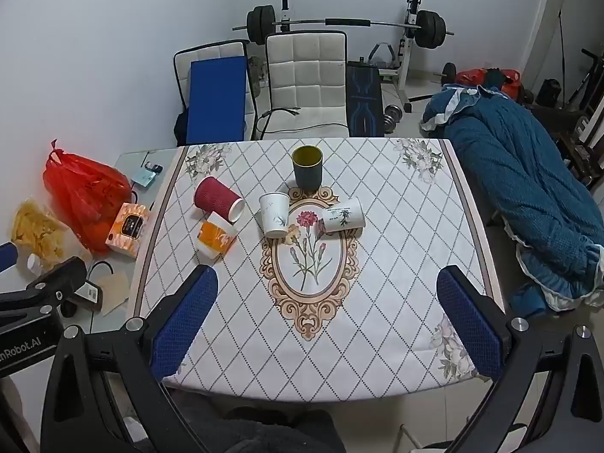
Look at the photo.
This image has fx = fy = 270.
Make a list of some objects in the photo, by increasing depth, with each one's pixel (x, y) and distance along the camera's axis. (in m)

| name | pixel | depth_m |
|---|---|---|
| orange tissue pack | [123, 237] | 0.529 |
| orange and white cup | [216, 235] | 0.531 |
| white paper cup | [348, 214] | 0.569 |
| white paper cup | [274, 207] | 0.578 |
| red paper cup | [211, 195] | 0.583 |
| dark green cup | [307, 160] | 0.638 |
| white cushioned chair | [182, 59] | 1.110 |
| blue board | [217, 92] | 1.145 |
| white cushioned chair | [307, 71] | 1.250 |
| barbell | [430, 31] | 1.634 |
| blue board | [365, 110] | 1.813 |
| red plastic bag | [475, 77] | 1.993 |

